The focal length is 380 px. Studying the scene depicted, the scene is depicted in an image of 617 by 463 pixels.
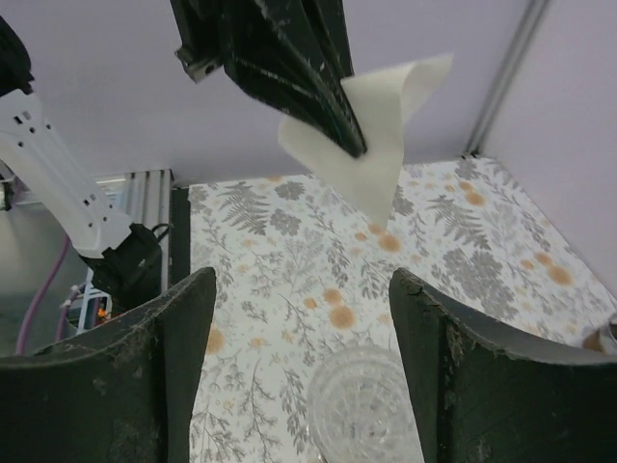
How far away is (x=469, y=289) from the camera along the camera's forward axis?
636 millimetres

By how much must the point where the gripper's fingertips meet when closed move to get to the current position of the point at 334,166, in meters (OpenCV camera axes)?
(0.018, -0.055, 0.067)

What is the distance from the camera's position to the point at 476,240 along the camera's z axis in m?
0.711

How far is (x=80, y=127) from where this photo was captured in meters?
0.701

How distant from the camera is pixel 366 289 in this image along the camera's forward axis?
628 mm

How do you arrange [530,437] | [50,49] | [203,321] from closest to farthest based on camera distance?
1. [530,437]
2. [203,321]
3. [50,49]

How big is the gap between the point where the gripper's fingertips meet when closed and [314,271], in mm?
501

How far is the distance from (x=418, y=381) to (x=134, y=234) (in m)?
0.466

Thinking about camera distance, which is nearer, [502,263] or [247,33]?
[247,33]

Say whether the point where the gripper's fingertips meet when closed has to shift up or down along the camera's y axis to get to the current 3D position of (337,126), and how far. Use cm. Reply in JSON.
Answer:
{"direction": "up", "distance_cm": 7.0}

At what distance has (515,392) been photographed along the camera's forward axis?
62 mm

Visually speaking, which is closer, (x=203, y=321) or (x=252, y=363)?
(x=203, y=321)

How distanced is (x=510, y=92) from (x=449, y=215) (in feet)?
1.036

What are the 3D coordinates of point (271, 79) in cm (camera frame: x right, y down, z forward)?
(-1.8, -7.9, 19.5)

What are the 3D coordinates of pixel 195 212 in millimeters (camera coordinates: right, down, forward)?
(-215, -39, 727)

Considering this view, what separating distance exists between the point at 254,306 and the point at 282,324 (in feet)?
0.184

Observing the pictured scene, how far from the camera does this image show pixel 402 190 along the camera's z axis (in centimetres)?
79.5

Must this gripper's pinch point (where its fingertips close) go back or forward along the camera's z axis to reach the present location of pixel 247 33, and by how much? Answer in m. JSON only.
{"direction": "forward", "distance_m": 0.030}

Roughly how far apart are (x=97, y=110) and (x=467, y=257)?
0.724 metres

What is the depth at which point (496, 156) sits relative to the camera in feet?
2.907

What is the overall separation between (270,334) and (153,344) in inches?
19.46

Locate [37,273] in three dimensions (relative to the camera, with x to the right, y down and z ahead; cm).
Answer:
(-44.3, 6.7, 61.4)

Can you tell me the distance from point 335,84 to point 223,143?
0.652 metres

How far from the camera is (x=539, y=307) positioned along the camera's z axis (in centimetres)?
61.9

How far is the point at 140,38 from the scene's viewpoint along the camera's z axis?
24.07 inches

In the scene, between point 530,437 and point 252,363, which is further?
point 252,363

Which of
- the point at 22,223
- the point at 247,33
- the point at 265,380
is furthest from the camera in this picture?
the point at 22,223
